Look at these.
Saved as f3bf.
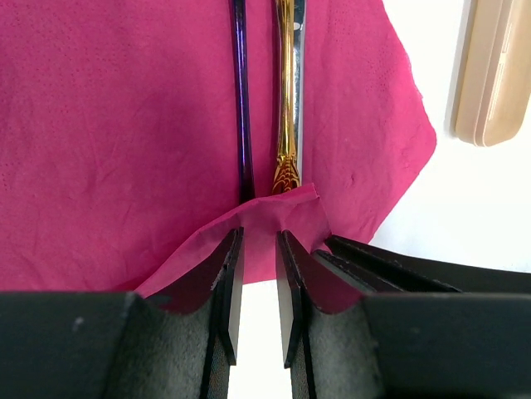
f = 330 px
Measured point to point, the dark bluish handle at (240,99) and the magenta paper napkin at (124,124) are 4.8 cm apart.
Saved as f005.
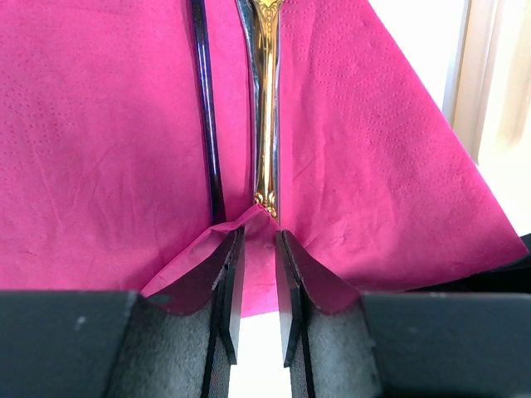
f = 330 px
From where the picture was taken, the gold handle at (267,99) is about 13.4 cm away.
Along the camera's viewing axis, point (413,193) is 15.3 cm out.
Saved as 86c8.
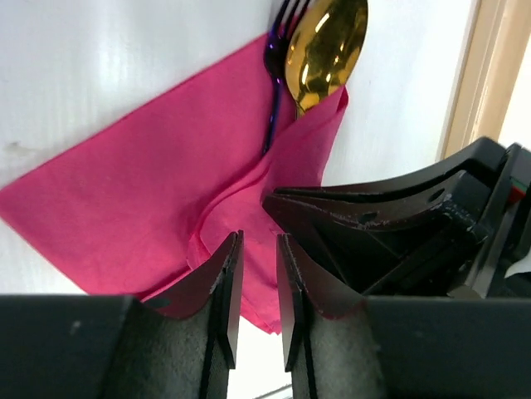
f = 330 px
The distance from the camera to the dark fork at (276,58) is 18.4 cm.
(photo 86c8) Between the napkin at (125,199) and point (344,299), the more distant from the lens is the napkin at (125,199).
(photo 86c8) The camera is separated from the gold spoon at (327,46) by 17.6 cm.
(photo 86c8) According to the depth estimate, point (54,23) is 13.5 cm from the camera.
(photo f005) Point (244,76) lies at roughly 13.0 cm from the camera.
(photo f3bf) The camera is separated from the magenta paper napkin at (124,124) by 12.1 cm.
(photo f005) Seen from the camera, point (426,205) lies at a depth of 15.3 cm.
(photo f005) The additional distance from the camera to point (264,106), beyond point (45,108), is 3.3 cm.
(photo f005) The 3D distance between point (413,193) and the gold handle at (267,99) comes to 8.1 cm.
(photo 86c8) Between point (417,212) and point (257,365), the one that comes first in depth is point (417,212).
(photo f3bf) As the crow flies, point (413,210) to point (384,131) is 7.4 cm.
